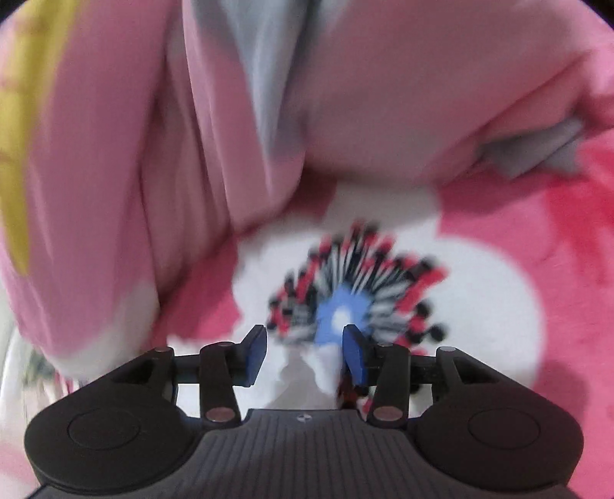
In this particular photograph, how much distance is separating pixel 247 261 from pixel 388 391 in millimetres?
204

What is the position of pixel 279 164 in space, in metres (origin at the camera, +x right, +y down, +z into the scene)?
(-0.019, -0.066, 0.179)

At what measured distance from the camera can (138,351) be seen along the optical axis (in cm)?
28.9

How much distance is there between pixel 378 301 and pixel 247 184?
0.124 m

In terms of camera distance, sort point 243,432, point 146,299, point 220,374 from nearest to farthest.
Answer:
point 243,432 < point 220,374 < point 146,299

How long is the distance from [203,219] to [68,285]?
136 millimetres

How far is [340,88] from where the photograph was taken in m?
0.118

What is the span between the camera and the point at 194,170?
8.27 inches

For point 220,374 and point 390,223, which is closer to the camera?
point 220,374

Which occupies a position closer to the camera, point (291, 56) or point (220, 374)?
point (220, 374)

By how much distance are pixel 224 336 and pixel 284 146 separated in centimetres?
16.0

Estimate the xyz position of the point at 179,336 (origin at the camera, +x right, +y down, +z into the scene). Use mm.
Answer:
(-134, 73, 270)

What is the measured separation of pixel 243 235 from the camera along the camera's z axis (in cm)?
27.0

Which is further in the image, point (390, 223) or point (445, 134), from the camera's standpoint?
point (390, 223)

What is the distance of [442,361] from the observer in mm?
78

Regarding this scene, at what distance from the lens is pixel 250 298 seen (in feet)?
0.761

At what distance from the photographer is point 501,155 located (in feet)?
0.490

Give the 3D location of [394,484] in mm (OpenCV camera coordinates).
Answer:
(15, 39, 38)

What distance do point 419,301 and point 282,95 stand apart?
0.132 meters

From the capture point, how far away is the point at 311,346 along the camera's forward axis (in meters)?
0.180

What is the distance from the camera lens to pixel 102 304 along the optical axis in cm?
19.9

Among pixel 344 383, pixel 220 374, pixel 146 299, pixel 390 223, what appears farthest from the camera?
pixel 146 299

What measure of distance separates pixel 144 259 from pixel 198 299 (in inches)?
2.70
